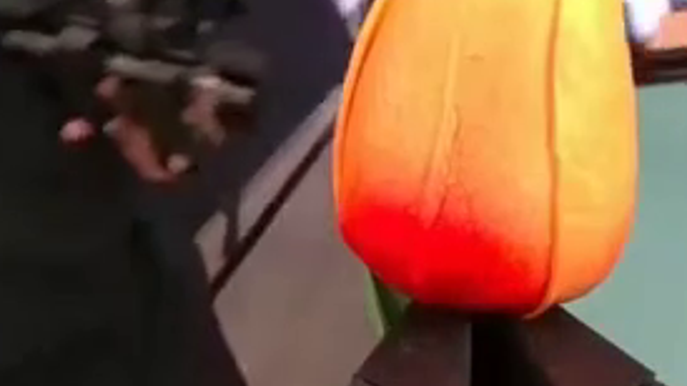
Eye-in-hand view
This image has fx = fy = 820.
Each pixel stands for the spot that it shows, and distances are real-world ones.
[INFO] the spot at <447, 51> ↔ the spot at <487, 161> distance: 1.4 centimetres.
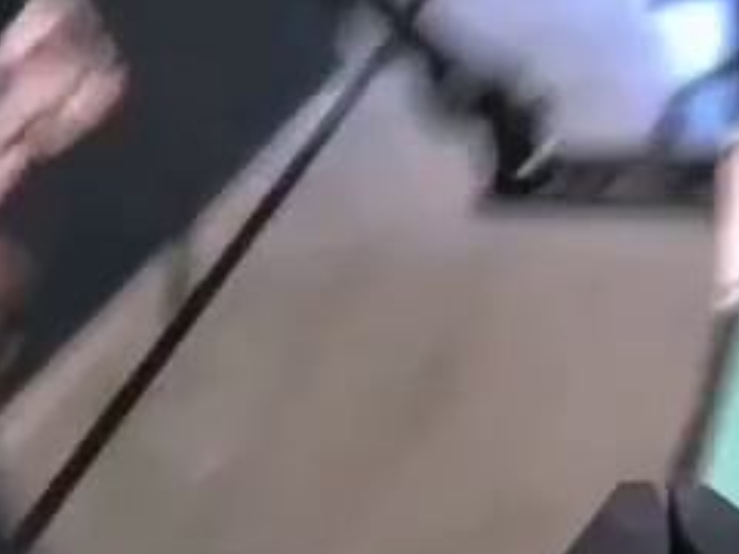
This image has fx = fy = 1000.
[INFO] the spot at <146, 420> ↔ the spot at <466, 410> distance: 76.1 centimetres.
